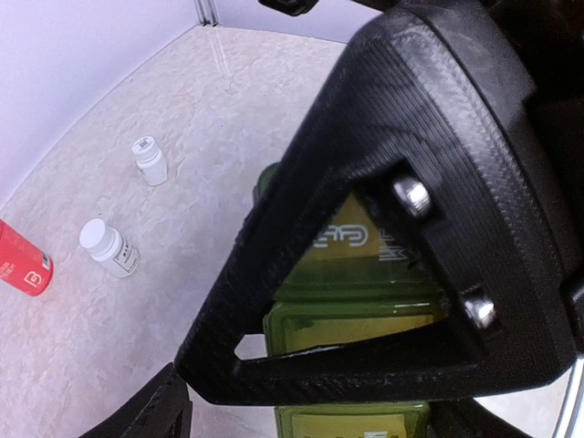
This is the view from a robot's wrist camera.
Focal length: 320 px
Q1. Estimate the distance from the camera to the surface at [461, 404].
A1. The depth is 6.1 cm.

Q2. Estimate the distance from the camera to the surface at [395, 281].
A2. The depth is 6.2 cm.

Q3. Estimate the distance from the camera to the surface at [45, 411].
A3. The depth is 20.4 cm.

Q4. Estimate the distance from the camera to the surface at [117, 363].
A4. The depth is 23.0 cm.

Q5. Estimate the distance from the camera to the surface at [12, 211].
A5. The depth is 34.8 cm.

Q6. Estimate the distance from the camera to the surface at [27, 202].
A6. The depth is 35.2 cm.

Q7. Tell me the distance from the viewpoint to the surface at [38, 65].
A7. 35.0 cm.

